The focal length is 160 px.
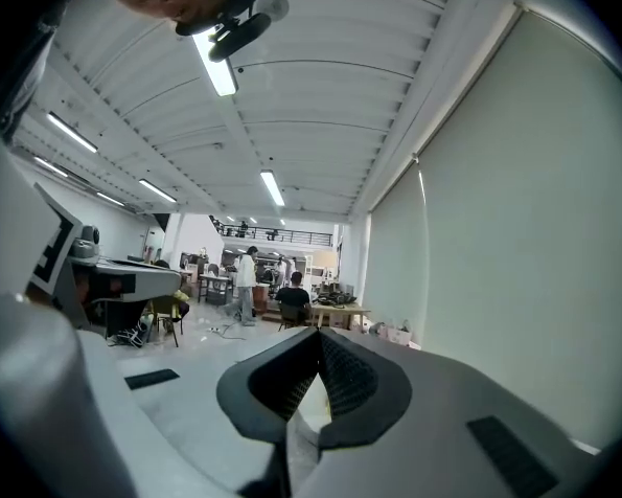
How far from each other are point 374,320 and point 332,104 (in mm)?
2915

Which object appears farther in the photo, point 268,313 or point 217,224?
point 217,224

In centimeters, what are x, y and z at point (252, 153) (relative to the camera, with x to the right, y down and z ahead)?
(-87.0, -140.7, 205.8)

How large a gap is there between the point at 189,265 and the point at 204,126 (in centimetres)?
431.8

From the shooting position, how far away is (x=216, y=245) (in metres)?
5.037

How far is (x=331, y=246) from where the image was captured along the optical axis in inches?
210.24

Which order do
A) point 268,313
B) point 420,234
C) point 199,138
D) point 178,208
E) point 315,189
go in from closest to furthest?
1. point 420,234
2. point 199,138
3. point 315,189
4. point 268,313
5. point 178,208

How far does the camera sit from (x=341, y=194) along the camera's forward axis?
316.5cm

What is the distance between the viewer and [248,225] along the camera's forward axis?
498.8cm

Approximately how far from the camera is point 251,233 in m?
5.062

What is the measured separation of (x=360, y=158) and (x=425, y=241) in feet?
4.949

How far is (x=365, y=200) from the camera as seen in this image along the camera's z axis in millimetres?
2772

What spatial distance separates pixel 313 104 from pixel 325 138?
511 millimetres

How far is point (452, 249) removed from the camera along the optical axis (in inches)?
37.63

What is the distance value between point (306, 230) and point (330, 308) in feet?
12.152

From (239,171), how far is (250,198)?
1.155m

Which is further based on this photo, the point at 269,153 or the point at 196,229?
the point at 196,229

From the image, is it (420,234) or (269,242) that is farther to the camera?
(269,242)

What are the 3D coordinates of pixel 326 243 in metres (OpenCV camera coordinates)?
(0.532, -0.198, 5.338)

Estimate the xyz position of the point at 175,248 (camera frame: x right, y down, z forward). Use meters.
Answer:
(-4.274, -0.016, 4.126)

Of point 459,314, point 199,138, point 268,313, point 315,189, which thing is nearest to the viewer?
point 459,314

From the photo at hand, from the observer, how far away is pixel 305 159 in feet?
7.356

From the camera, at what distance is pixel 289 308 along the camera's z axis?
7.737 ft
